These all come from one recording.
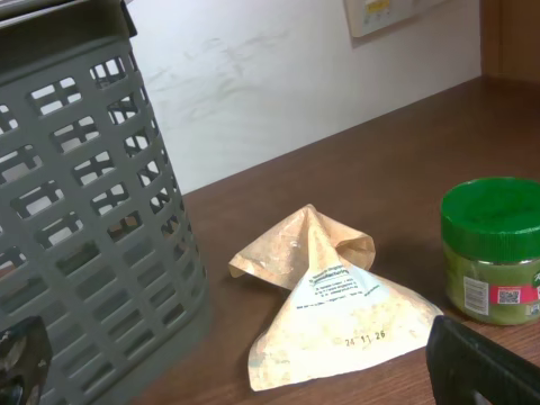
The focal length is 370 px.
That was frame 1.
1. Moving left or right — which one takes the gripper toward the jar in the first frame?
Right
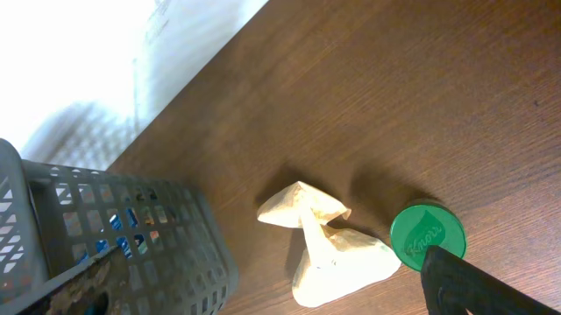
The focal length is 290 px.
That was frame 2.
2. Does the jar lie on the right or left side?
Right
